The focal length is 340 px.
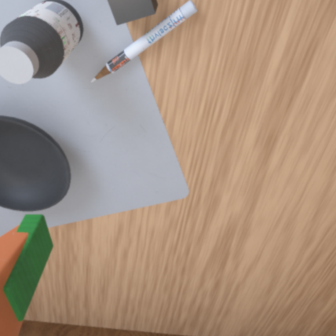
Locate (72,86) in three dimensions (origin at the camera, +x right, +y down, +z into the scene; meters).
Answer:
(-0.113, -0.096, 0.416)

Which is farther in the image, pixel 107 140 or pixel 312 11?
pixel 107 140

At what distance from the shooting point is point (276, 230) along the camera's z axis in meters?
0.547

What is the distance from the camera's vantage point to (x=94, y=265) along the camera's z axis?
24.44 inches

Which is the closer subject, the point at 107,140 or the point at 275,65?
the point at 275,65

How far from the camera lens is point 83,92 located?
16.53 inches

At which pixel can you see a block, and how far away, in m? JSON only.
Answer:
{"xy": [130, 2], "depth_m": 0.321}

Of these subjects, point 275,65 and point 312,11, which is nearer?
point 312,11

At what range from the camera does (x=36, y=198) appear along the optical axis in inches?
19.53

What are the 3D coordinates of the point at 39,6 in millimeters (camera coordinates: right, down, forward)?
(-119, -150, 329)

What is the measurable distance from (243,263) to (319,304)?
0.210 metres

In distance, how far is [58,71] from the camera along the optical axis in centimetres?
40.6

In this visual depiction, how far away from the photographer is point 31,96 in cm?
42.6

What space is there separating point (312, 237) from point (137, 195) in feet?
0.974

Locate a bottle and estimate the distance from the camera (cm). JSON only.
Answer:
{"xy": [38, 42], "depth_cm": 28.9}

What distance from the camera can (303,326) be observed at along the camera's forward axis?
0.721m

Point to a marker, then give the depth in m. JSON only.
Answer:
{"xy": [148, 38], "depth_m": 0.365}

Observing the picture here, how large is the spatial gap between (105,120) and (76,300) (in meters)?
0.421

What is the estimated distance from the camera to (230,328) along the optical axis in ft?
2.410

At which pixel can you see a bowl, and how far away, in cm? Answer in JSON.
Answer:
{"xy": [10, 162], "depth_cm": 48.4}

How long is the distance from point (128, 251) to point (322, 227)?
0.325 m
